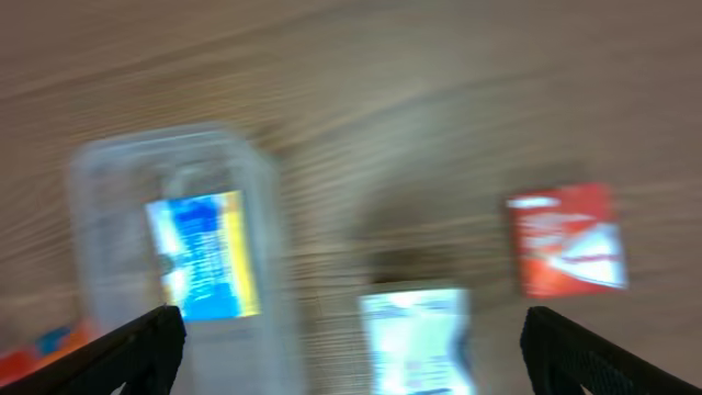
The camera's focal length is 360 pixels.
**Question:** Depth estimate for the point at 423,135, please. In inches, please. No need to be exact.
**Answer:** The point at 423,135 sits about 13 in away.

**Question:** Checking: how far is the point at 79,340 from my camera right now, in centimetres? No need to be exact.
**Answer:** It's roughly 35 cm from the lens.

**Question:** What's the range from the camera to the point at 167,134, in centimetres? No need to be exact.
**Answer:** Looks like 25 cm.

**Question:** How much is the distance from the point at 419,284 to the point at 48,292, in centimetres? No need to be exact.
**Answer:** That's roughly 40 cm.

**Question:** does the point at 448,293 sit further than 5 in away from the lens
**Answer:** Yes

